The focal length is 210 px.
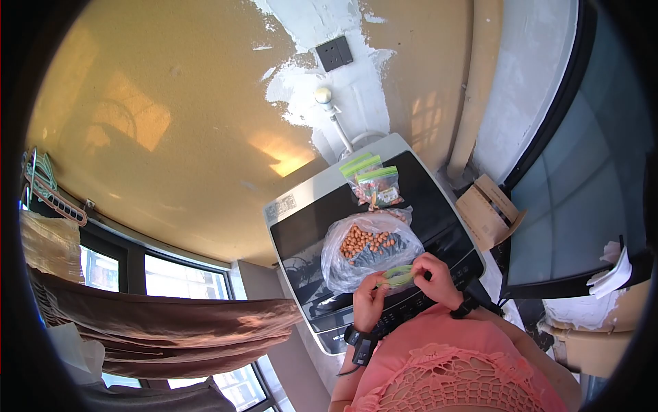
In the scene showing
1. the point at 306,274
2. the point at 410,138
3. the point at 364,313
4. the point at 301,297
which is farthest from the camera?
the point at 306,274

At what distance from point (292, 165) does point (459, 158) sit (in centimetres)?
94.8

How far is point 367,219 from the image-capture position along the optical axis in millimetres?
500

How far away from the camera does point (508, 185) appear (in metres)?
1.140

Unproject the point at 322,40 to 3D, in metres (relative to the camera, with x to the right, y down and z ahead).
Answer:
(-0.048, -0.416, 0.423)

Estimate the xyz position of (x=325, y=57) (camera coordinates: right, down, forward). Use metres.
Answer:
(-0.042, -0.390, 0.469)

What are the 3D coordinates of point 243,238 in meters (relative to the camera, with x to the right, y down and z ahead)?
(-0.529, 0.197, 1.039)

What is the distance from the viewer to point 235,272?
1.185 m

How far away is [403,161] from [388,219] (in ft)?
3.082

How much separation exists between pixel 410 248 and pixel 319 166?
0.501m

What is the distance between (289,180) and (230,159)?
274mm

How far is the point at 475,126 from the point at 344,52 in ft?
2.438

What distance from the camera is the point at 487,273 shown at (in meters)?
1.107

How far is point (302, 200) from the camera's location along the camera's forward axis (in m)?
0.664

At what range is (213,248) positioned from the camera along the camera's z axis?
0.982 m

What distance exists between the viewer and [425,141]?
1030mm

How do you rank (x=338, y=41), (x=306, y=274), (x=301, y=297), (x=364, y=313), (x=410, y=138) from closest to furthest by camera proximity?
1. (x=364, y=313)
2. (x=338, y=41)
3. (x=301, y=297)
4. (x=410, y=138)
5. (x=306, y=274)

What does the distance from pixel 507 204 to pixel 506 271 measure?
429 millimetres

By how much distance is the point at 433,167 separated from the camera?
4.338 feet

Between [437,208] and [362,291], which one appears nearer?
[362,291]

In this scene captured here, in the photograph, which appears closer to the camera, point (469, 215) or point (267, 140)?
point (267, 140)

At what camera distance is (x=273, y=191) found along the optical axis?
85.1cm
